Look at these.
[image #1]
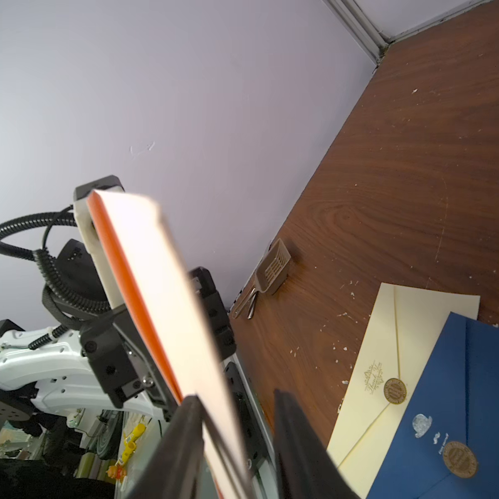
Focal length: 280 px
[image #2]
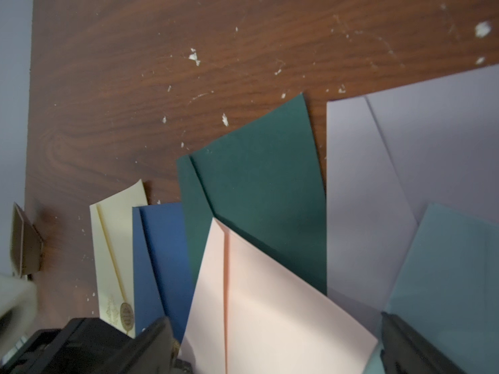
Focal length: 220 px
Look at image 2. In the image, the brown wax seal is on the left.
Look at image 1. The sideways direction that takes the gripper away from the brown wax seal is left.
